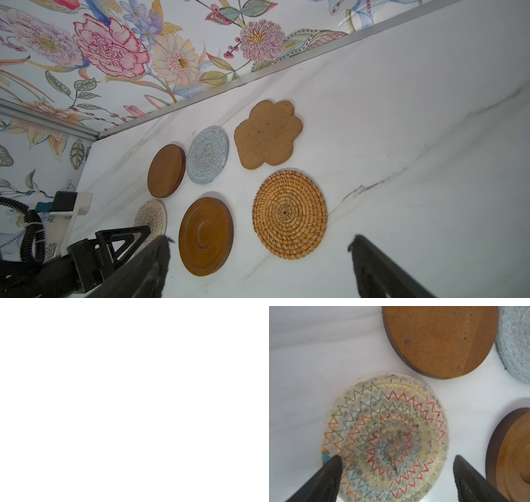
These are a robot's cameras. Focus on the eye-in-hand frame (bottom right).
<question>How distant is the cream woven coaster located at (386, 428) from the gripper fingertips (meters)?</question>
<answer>0.024 m</answer>
